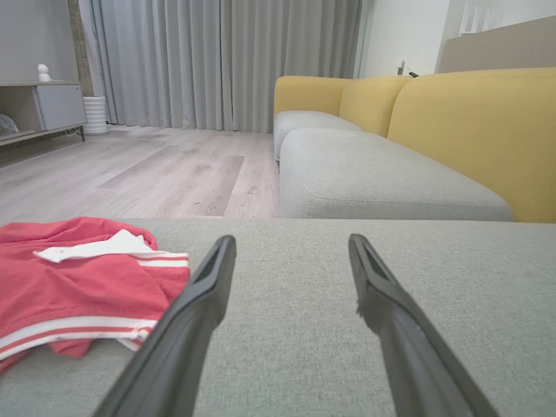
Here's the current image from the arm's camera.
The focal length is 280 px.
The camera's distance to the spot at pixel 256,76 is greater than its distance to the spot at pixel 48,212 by 215cm.
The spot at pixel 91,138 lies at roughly 275cm from the camera.
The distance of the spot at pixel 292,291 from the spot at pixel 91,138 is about 315cm.
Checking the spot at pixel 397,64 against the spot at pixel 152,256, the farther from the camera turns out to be the spot at pixel 397,64.
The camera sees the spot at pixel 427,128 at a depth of 119cm.
